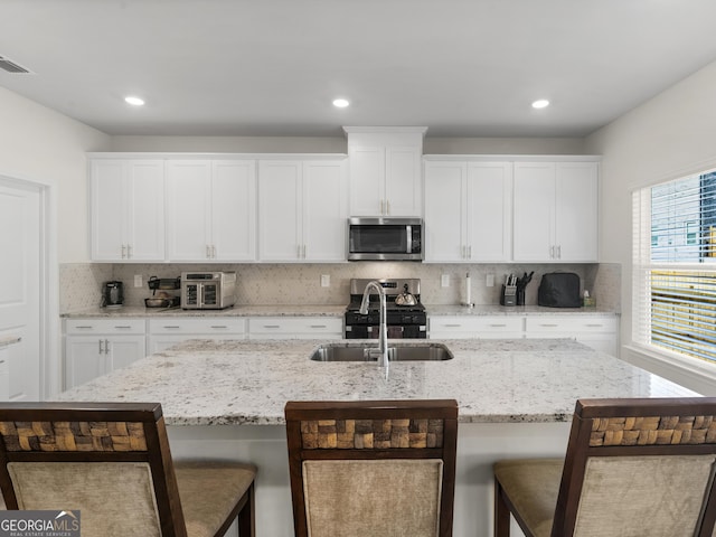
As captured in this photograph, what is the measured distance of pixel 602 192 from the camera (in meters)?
4.00

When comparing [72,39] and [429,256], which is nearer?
[72,39]

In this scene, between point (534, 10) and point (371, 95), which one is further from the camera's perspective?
point (371, 95)

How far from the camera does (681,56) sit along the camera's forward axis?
8.43 ft

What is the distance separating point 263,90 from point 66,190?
2.11 m

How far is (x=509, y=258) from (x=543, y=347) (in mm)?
2032

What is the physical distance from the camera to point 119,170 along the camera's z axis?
4.01 meters

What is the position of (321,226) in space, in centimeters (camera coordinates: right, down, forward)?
(-36, -41, 403)

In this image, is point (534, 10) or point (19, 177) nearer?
point (534, 10)

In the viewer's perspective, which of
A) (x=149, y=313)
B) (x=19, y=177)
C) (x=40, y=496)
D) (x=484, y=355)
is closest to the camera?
(x=40, y=496)

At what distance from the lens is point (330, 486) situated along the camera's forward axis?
1.00 metres

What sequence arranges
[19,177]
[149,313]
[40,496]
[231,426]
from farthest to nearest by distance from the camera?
[149,313]
[19,177]
[231,426]
[40,496]

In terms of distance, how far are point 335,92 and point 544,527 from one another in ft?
9.70

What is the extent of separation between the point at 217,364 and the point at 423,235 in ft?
8.58

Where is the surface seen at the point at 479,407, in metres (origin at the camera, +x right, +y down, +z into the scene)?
(0.38, 0.43, 1.28)

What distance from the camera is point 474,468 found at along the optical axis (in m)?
1.52

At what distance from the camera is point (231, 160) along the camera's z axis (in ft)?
13.2

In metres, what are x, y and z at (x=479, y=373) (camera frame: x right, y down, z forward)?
(0.49, 0.43, 1.68)

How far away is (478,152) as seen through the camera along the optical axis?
4.37 m

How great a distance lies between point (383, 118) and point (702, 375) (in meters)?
3.08

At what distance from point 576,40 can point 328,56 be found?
4.83 ft

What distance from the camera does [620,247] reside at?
372 cm

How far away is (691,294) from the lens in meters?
2.96
